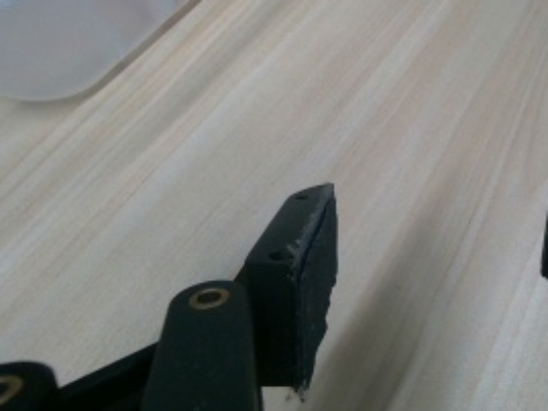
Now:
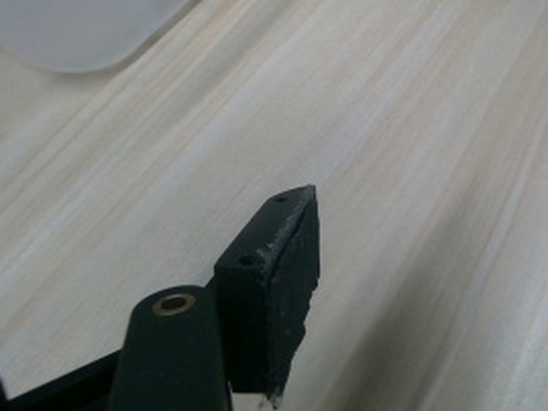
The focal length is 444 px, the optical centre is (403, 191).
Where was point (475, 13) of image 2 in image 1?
[442, 40]
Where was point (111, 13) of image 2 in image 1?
[76, 44]
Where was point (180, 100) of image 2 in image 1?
[147, 127]
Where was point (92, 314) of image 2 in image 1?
[53, 345]
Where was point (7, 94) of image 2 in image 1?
out of view
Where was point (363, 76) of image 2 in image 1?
[331, 102]
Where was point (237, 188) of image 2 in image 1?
[203, 215]
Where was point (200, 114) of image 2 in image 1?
[168, 142]
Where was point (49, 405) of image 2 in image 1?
on the gripper
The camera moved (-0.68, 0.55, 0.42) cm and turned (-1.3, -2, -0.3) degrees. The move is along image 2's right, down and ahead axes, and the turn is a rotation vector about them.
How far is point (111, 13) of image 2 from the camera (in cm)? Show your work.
Same point in image 1: (76, 44)
Lens distortion: small
Corrected for the turn = (76, 44) rotated by (1.3, 2, 0.3) degrees = (98, 35)
Shift in y = 35 - 13 = 22 px
Pixels from centre = 35 - 191 = -156 px
Depth = (focal length * move down - pixels from centre * move ahead) / shift = (444 * 0.55 - (-156) * 0.42) / 22 = (244.2 - (-65.52)) / 22 = 309.72 / 22 = 14.1 cm
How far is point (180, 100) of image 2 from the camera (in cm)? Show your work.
Same point in image 1: (147, 127)
Lens distortion: small
Corrected for the turn = (147, 127) rotated by (1.3, 2, 0.3) degrees = (167, 117)
Shift in y = 117 - 100 = 17 px
Pixels from centre = 117 - 191 = -74 px
Depth = (focal length * move down - pixels from centre * move ahead) / shift = (444 * 0.55 - (-74) * 0.42) / 17 = (244.2 - (-31.08)) / 17 = 275.28 / 17 = 16.2 cm
